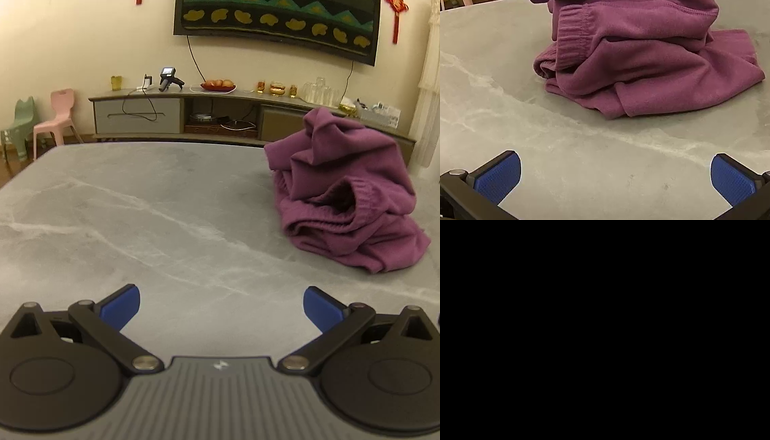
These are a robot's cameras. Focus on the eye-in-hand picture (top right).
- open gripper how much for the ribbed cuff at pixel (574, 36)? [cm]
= 3.2
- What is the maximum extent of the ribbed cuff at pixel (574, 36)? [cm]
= 5.6
